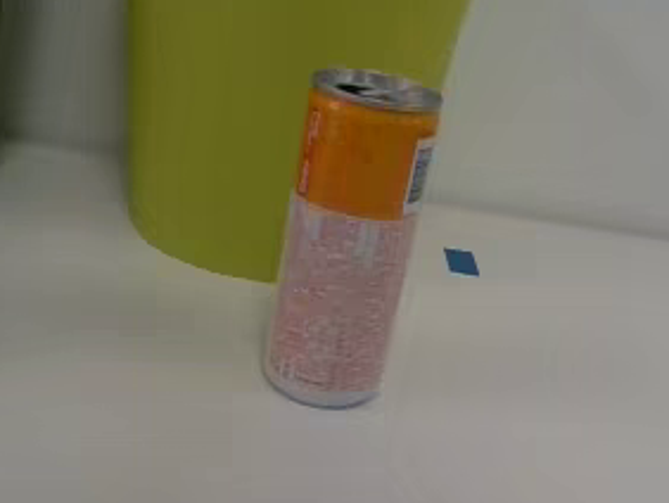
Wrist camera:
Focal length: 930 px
How long is the can please?
Options: 11.6 inches | 5.5 inches
5.5 inches
Edge to edge, how wide is the can?
Options: 2.0 inches | 3.2 inches | 0.8 inches | 1.3 inches
2.0 inches
How do the lime bin and the can compare, which is closer to the camera?
Options: the can | the lime bin
the can
